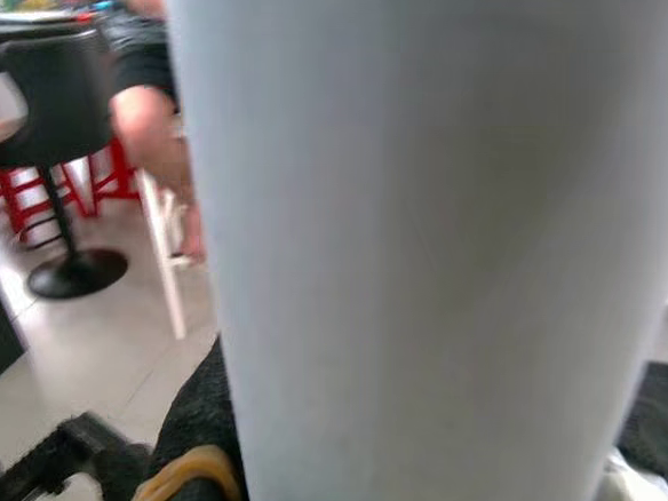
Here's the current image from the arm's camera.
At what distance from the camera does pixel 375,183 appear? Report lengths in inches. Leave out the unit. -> 1.7
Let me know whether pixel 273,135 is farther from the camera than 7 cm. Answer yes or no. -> no
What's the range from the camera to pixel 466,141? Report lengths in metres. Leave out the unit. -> 0.041
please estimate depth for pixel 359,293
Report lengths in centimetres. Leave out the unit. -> 4.8
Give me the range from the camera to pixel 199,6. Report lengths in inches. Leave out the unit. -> 1.9
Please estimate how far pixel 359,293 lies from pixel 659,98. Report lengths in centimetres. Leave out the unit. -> 3.2
